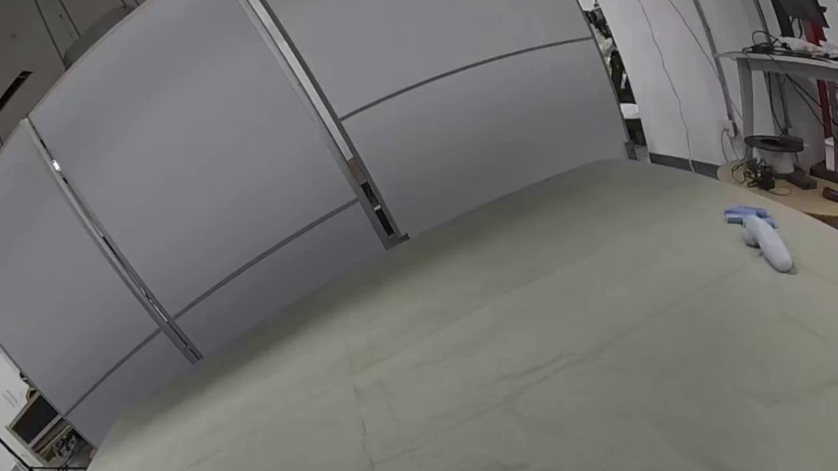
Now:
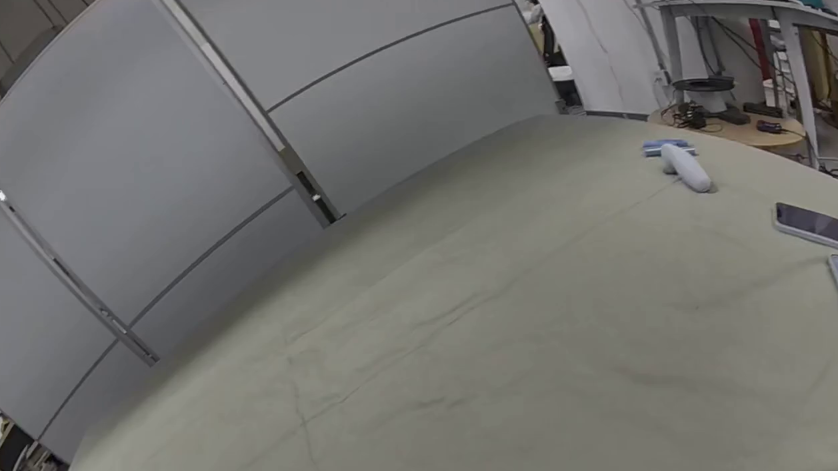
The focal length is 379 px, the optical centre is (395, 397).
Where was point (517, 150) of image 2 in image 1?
[595, 196]
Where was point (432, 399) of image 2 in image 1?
[516, 463]
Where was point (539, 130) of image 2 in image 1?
[617, 177]
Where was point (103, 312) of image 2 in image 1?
[147, 299]
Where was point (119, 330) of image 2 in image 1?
[162, 319]
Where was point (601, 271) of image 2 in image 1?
[688, 349]
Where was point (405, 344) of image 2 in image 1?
[486, 396]
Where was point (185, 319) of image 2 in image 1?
[231, 318]
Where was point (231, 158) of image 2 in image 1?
[297, 162]
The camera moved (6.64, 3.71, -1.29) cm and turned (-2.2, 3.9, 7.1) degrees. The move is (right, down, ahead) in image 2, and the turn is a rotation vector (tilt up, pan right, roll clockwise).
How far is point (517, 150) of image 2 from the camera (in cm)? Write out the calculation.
Same point in image 1: (595, 196)
Lens distortion: too large to triangulate
Depth by eye ~ 77.1 cm
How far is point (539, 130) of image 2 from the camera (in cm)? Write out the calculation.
Same point in image 1: (617, 177)
Lens distortion: too large to triangulate
Depth by eye ~ 82.3 cm
